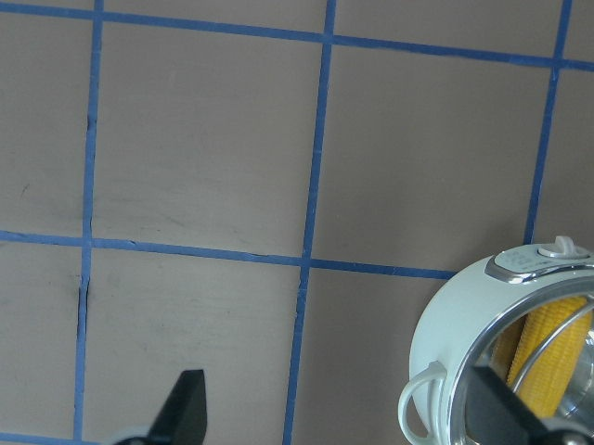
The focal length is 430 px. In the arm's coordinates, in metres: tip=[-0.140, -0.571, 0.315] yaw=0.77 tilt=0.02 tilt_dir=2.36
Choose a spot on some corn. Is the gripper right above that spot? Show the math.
Corn: pixel (545, 384)
Spot straight below the gripper: (311, 250)
Gap right in the picture ≈ 0.212 m
Gap up in the picture ≈ -0.111 m
Picture right, in the arm's axes = (cos(yaw), sin(yaw)) = (cos(0.77), sin(0.77)) = (0.718, 0.696)
Picture up, in the arm's axes = (-sin(yaw), cos(yaw)) = (-0.696, 0.718)
Move = gap right * picture right + gap up * picture up = 0.212 * (0.718, 0.696) + (-0.111) * (-0.696, 0.718) = (0.229, 0.068) m
Goal = tip + move = (-0.140, -0.571) + (0.229, 0.068) = (0.089, -0.503) m
Length of the move = sqrt(0.229^2 + 0.068^2) = 0.239 m
Lined up (within 0.02 m)? 0.239 >= 0.02, so no
